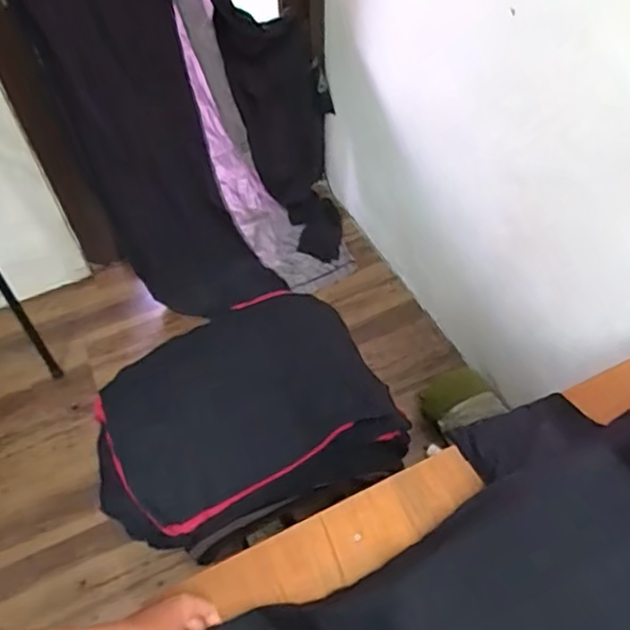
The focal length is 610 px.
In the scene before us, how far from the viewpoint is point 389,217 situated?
2170 millimetres

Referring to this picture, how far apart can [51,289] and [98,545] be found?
84.8cm

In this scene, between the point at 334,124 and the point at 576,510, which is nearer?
the point at 576,510

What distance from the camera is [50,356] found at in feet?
6.264

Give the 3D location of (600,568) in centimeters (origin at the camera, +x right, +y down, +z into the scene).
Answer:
(31.1, 27.6, 66.7)

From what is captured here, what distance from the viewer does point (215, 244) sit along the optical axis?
6.927ft

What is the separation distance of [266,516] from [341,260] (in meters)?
1.171

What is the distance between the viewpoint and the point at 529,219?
1795 millimetres

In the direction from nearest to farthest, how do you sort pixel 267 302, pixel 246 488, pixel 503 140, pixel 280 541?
1. pixel 280 541
2. pixel 246 488
3. pixel 267 302
4. pixel 503 140

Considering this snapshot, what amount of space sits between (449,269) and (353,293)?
0.325 meters

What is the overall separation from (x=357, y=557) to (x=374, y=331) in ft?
3.987

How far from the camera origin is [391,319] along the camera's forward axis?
1988mm

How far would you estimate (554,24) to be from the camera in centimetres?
154.3

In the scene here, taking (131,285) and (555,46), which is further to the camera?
(131,285)

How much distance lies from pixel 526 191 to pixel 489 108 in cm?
26.3

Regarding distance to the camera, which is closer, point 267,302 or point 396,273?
point 267,302

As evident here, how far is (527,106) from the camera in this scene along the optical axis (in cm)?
170.0

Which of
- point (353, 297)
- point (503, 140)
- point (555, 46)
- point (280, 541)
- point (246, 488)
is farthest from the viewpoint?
point (353, 297)

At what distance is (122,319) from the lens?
198.2 centimetres

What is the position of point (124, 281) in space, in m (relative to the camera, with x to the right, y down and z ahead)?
(-0.654, -0.115, 2.107)

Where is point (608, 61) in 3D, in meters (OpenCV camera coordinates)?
(0.737, -0.638, 1.541)

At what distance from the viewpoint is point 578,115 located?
162.6 centimetres

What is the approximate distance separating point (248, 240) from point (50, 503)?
40.07 inches
